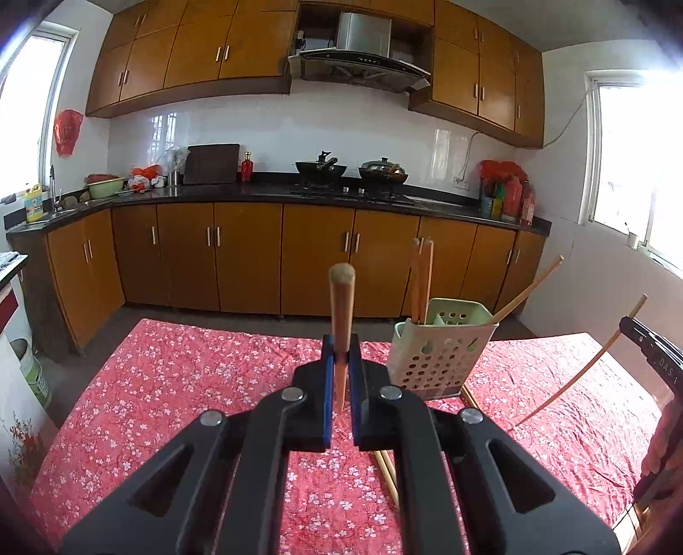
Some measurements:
- depth of the wooden chopstick at column 342, row 308: 9 cm
- counter (x, y): column 299, row 201
- pale green perforated utensil holder position in the image: column 440, row 350
- the point at column 264, row 240 camera depth: 138 cm
